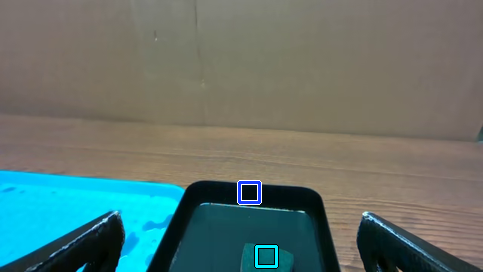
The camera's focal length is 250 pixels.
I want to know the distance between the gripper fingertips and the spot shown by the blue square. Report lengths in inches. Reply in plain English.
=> Estimated at 10.6 in.
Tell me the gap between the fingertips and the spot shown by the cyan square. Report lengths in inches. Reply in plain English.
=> About 7.5 in straight-line.
